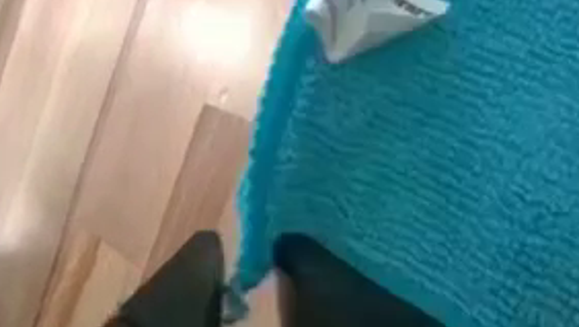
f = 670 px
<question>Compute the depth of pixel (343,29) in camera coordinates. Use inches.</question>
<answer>It's roughly 5.0in from the lens.</answer>
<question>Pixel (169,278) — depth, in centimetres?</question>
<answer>I'd estimate 8.5cm.</answer>
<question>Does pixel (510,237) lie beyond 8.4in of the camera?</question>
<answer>No</answer>
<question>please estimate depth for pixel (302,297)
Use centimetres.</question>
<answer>Maybe 8.9cm.</answer>
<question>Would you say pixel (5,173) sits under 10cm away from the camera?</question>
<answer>No</answer>
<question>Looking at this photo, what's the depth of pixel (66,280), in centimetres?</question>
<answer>Roughly 21.9cm.</answer>
